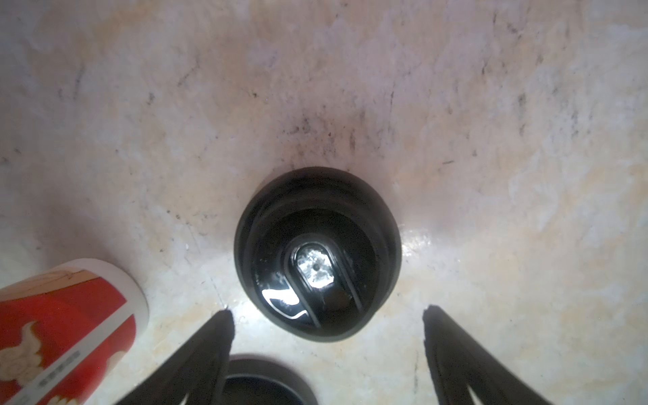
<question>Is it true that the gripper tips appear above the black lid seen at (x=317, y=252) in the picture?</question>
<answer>no</answer>
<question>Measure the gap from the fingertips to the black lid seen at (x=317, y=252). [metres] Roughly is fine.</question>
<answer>0.03</answer>
